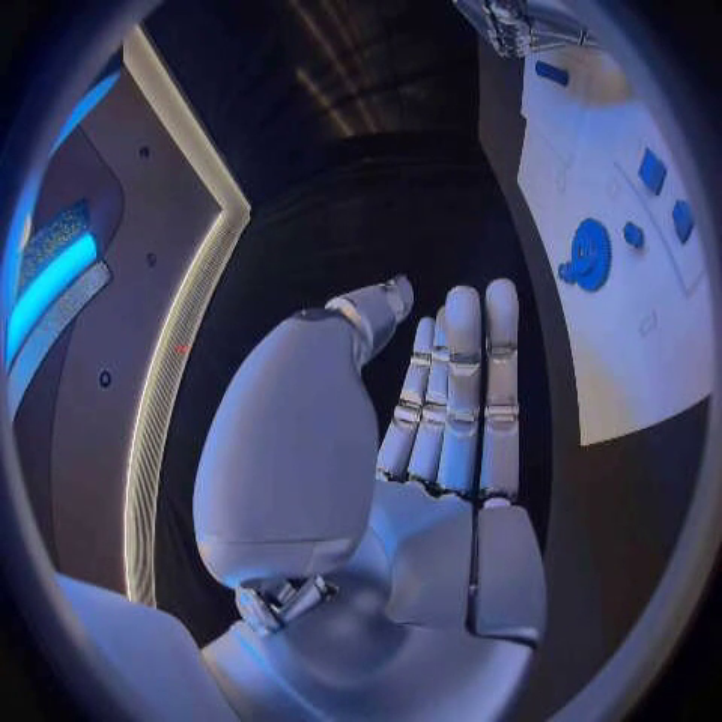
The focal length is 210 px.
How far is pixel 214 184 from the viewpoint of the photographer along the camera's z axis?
123.7cm

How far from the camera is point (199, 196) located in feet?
3.72

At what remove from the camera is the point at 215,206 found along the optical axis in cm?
125.8

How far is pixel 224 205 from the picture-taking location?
51.62 inches

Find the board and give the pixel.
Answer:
(602,346)

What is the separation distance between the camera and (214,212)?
1.25 meters
